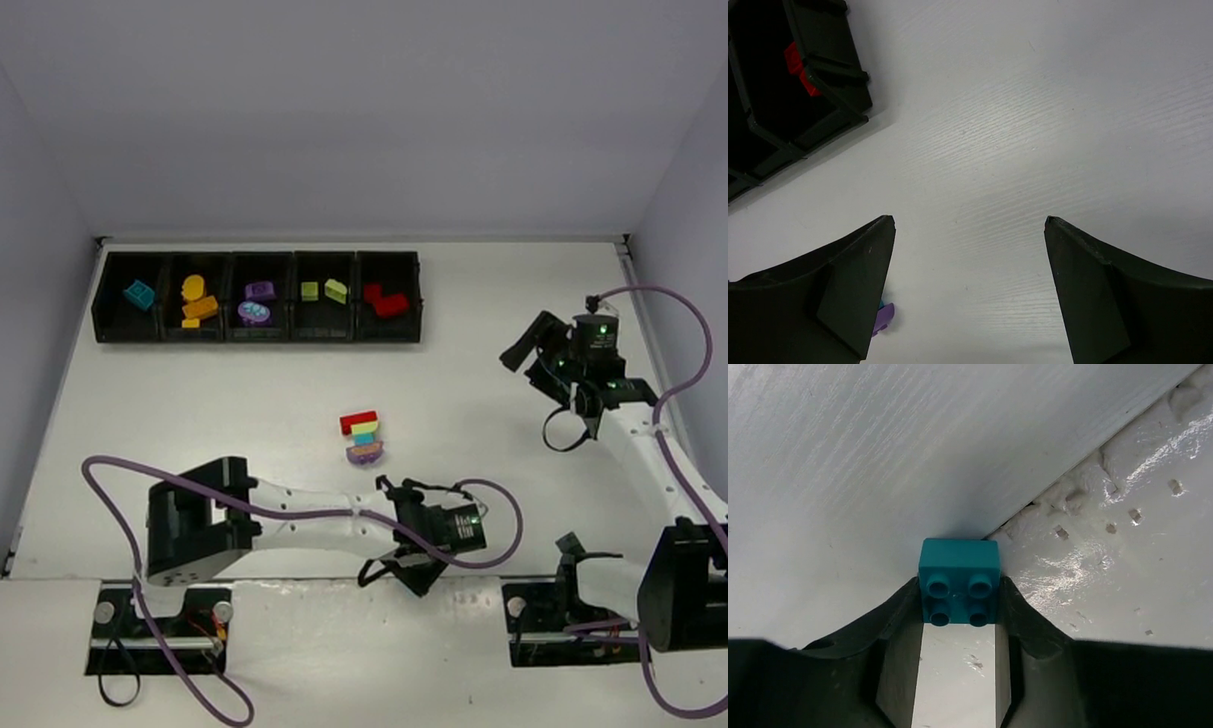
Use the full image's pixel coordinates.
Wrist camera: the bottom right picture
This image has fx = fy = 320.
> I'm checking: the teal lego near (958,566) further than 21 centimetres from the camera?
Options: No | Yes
No
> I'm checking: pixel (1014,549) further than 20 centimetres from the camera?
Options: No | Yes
No
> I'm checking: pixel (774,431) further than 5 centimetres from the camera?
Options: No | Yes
Yes
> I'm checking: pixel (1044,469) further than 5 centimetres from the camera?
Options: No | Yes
Yes
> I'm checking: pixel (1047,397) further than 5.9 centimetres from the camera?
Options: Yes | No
Yes
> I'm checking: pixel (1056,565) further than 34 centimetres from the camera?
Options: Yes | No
No
